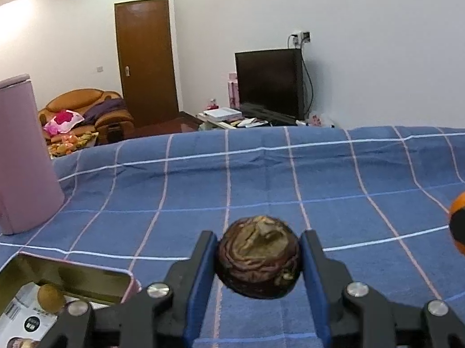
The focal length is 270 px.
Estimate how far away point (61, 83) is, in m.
3.144
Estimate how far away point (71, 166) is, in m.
0.402
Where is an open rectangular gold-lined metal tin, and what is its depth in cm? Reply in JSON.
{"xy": [41, 268], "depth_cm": 18.1}
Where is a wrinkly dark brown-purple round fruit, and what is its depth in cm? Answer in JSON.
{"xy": [258, 256], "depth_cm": 10.3}
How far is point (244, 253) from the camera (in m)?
0.104
